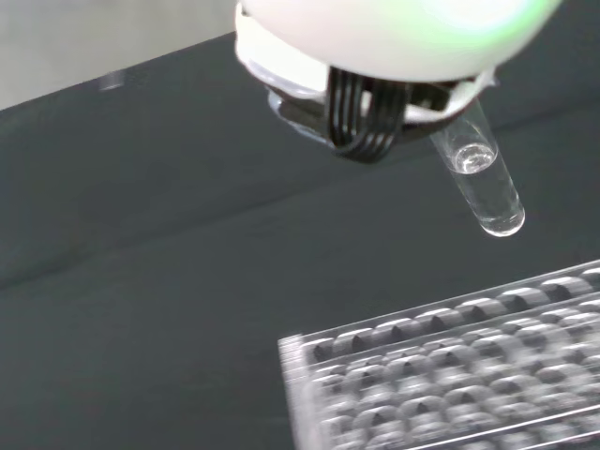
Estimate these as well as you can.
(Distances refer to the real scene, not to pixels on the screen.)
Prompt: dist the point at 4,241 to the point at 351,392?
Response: The estimated distance from the point at 351,392 to the point at 4,241 is 40.4 cm.

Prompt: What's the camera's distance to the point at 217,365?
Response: The estimated depth of the point at 217,365 from the camera is 42.9 cm.

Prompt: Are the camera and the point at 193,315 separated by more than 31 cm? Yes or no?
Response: yes

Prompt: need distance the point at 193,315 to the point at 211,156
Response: Taking depth into account, the point at 193,315 and the point at 211,156 are 19.4 cm apart.

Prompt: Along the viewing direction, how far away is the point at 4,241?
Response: In this image, the depth of the point at 4,241 is roughly 58.9 cm.

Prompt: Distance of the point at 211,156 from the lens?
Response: In camera coordinates, the point at 211,156 has a depth of 59.4 cm.

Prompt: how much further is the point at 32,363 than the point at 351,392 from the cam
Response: The additional distance from the camera to the point at 32,363, beyond the point at 351,392, is 9.0 cm.

